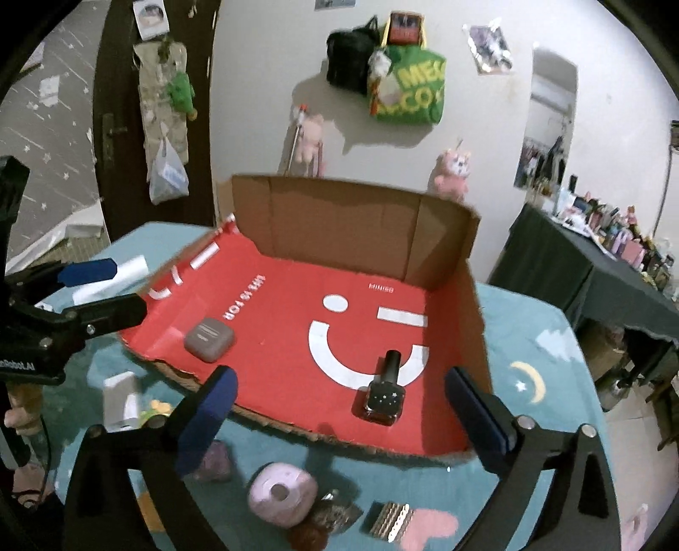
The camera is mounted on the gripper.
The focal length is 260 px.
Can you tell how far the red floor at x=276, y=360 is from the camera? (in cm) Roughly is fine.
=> 25 centimetres
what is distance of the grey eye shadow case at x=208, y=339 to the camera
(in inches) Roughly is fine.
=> 10 inches
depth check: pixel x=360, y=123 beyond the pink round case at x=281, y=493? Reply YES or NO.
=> YES
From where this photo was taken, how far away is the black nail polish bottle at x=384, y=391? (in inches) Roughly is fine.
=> 8 inches
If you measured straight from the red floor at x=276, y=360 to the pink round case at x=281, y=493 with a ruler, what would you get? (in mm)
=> 137 millimetres
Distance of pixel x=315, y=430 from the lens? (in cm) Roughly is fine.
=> 20 centimetres
